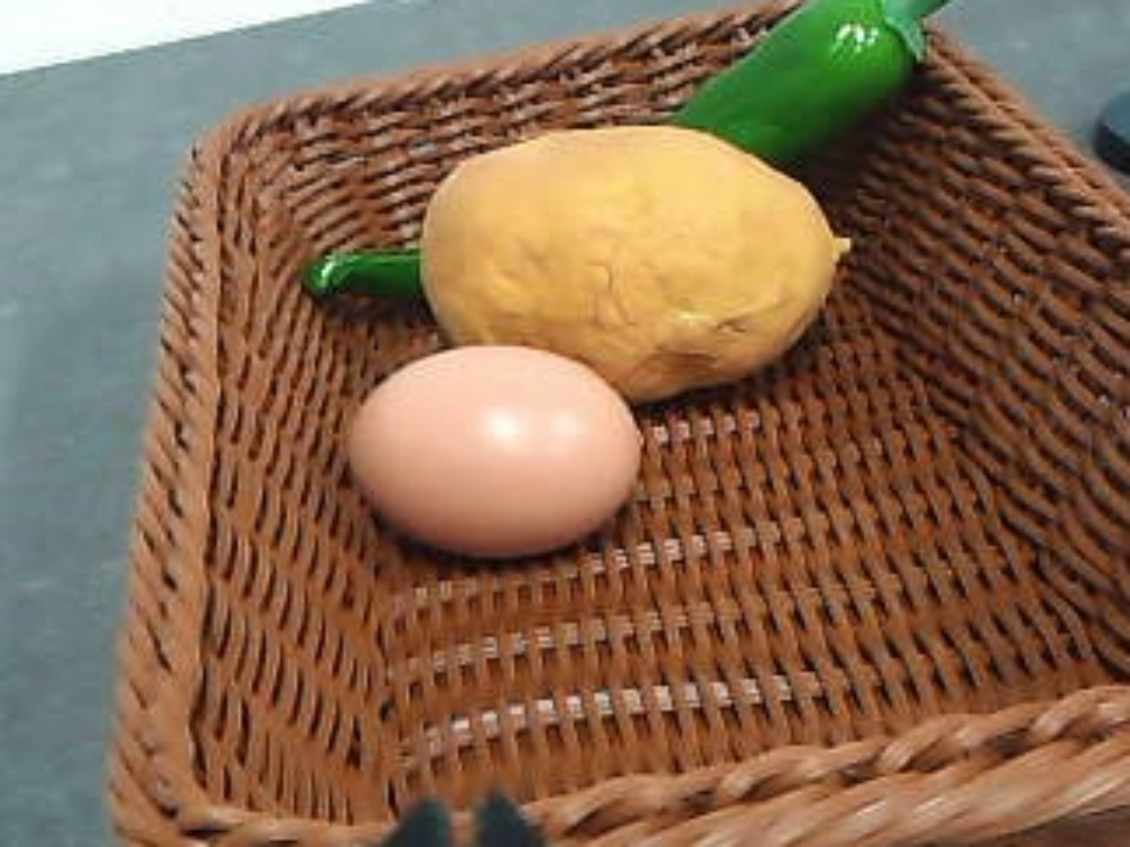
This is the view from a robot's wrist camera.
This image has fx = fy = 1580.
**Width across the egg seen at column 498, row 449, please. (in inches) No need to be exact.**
roughly 2 in

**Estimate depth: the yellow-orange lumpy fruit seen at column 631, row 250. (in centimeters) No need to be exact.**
Close to 34 cm.

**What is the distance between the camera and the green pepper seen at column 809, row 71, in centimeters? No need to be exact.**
39 cm or so.

